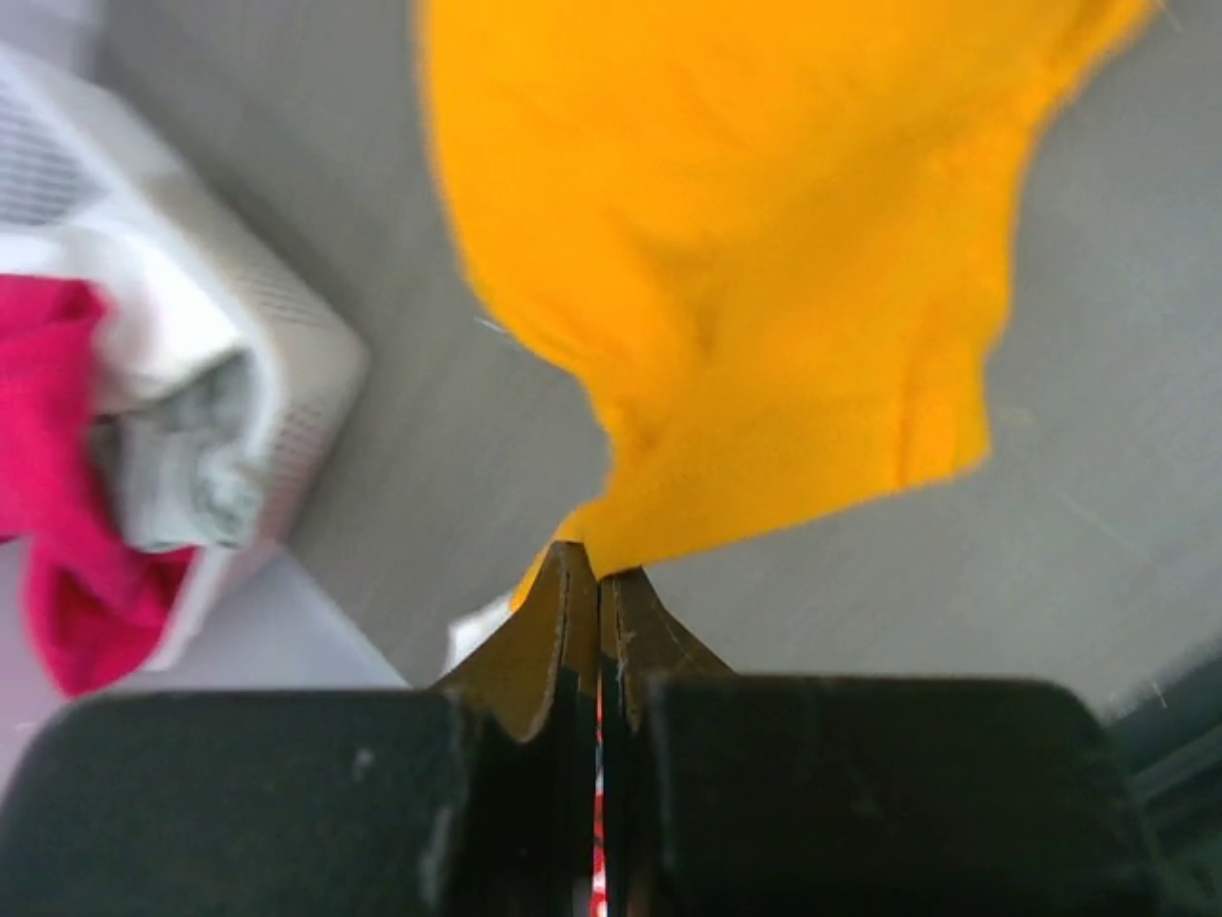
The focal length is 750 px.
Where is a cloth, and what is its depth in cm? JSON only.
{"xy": [100, 600], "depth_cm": 40.3}
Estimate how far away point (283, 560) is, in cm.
53.6
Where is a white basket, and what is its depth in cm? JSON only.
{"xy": [79, 151], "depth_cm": 36.3}
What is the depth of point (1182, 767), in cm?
30.2
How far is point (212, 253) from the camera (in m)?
0.381
